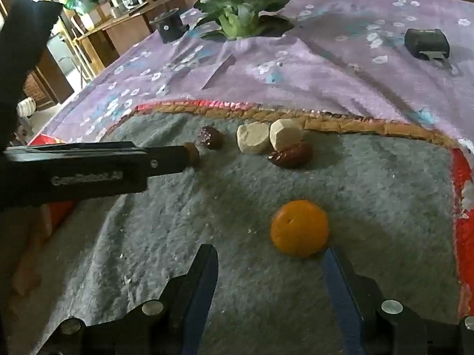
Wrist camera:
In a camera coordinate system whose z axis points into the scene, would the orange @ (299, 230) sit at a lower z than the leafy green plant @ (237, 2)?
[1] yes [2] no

[1]

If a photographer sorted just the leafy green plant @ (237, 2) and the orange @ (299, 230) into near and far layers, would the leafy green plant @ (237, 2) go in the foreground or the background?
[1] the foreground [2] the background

[2]

